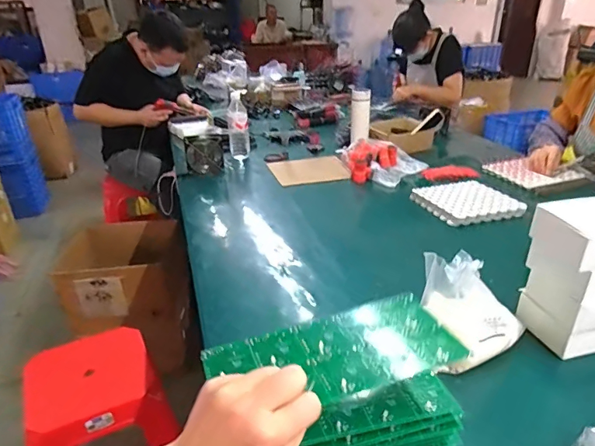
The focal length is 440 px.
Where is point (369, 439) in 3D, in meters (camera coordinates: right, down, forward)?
(0.067, 0.202, 0.398)

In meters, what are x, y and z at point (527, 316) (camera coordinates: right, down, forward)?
(0.392, 0.160, 0.742)

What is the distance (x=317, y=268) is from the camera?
957 millimetres

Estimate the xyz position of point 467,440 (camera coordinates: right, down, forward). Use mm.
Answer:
(220, 280, 552)

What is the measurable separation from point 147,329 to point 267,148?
2.713 feet

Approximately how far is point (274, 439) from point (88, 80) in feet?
7.205

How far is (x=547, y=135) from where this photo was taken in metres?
1.719

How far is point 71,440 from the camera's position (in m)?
0.891

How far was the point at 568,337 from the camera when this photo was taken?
0.663 m

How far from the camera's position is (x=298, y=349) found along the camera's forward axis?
40.4 cm

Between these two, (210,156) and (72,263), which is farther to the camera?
(72,263)

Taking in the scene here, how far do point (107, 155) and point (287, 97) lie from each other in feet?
3.729

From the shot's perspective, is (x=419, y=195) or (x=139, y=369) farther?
(x=419, y=195)

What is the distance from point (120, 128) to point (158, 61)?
0.371 m

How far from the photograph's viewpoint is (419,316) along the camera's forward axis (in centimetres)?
43.7

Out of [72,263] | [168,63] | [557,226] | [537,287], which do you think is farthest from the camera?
[168,63]

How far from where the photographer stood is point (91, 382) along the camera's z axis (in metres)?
1.006

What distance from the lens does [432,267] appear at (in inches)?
29.58

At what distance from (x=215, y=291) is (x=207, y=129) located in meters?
1.278

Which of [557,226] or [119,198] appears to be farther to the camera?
[119,198]

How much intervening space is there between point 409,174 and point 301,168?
1.241 feet

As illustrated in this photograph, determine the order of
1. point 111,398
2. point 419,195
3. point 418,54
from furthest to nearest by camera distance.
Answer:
point 418,54 > point 419,195 > point 111,398

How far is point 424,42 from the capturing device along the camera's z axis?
103.15 inches
